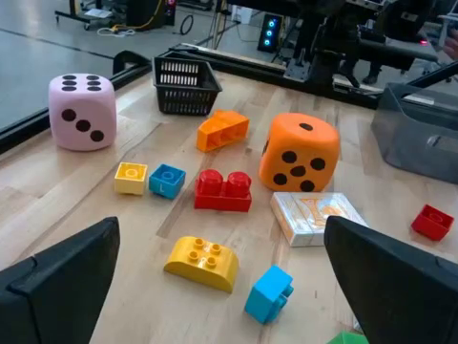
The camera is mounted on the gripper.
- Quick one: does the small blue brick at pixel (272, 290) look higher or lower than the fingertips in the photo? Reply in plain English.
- In the photo, the small blue brick at pixel (272, 290) appears lower than the fingertips.
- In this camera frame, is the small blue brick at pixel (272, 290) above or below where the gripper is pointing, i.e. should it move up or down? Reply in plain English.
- For the jaws to point directly at the small blue brick at pixel (272, 290), the camera frame direction is down.
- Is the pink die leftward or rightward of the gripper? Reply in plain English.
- To grasp the pink die, the jaws have to slide left.
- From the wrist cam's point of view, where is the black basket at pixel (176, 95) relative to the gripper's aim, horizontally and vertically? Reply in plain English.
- In its own frame, the gripper should go toward the black basket by 1.8 in left and 0.2 in up.
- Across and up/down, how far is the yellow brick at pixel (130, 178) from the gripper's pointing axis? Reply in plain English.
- Aligning the claw with the yellow brick at pixel (130, 178) in the gripper frame takes 3.4 in left and 2.6 in down.
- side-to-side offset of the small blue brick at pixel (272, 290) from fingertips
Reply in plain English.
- The left/right gap between the gripper fingers and the small blue brick at pixel (272, 290) measures 1.9 in right.
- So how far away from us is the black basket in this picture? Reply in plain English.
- The range from the camera to the black basket is 19.9 in.
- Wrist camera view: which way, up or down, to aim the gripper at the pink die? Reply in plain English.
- As shown by the wrist cam, the gripper reaches the pink die in aim by moving up.
